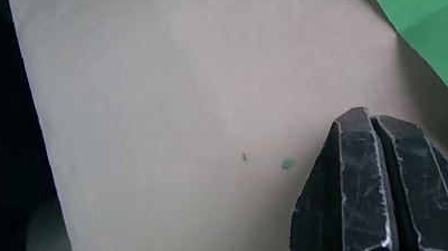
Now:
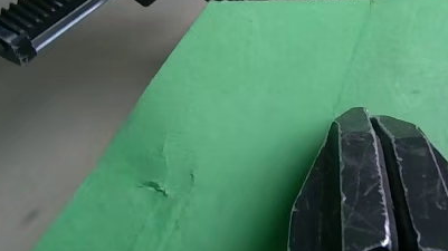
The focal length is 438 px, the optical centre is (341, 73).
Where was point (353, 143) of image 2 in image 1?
on the gripper
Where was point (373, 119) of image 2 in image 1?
on the gripper
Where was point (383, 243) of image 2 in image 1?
on the gripper
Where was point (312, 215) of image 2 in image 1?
on the gripper
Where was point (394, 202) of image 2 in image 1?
on the gripper
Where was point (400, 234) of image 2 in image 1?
on the gripper
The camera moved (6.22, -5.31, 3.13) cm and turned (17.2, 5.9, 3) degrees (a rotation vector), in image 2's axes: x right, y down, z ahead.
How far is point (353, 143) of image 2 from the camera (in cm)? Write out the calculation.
Same point in image 1: it moves with the camera, so can't triangulate
Estimated depth ≈ 7.9 cm
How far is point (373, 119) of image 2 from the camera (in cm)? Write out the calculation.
Same point in image 1: it moves with the camera, so can't triangulate
Estimated depth ≈ 9.5 cm
